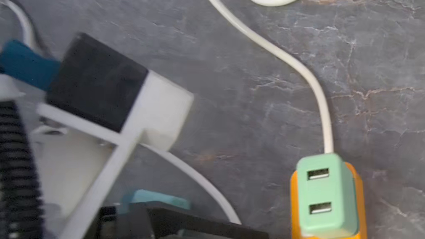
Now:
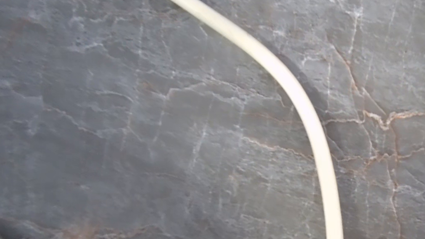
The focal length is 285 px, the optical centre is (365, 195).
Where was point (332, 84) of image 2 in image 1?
[337, 78]
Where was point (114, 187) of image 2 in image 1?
[226, 133]
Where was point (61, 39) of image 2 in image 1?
[210, 67]
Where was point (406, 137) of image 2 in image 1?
[376, 103]
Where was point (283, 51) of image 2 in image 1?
[313, 64]
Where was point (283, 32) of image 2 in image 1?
[314, 55]
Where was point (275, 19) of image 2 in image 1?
[310, 49]
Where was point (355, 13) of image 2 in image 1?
[352, 42]
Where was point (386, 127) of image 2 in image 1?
[365, 98]
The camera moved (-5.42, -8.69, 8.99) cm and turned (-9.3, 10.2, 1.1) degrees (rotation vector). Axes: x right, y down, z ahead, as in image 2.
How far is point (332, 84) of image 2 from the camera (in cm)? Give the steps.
Match in image 1: (337, 78)
Lens distortion: small, but non-square pixels can throw off triangulation
Depth ≈ 13.9 cm
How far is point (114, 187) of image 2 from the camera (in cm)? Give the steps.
Match in image 1: (226, 133)
Lens distortion: small
Without the rotation = (226, 133) rotated by (9.3, -10.2, -1.1) degrees = (144, 75)
Shift in y = 75 - 187 = -112 px
Pixels from centre = 75 - 195 = -120 px
Depth = (focal length × move down - pixels from centre × move ahead) / shift = (285 × (-8.69) - (-120) × 8.99) / (-112) = (-2476.65 - (-1078.8)) / (-112) = -1397.85 / (-112) = 12.5 cm
